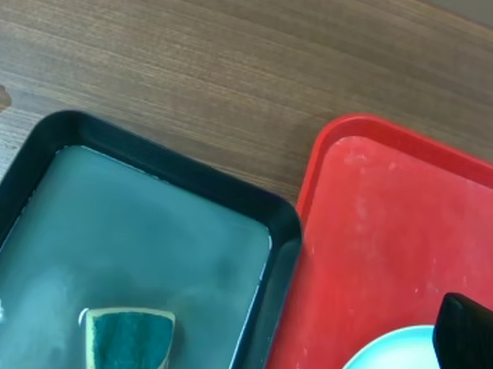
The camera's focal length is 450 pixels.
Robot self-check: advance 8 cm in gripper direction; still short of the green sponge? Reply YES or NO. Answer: YES
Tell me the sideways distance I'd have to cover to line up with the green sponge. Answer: Left 4.8 cm
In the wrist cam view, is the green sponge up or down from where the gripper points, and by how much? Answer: Down 13.8 cm
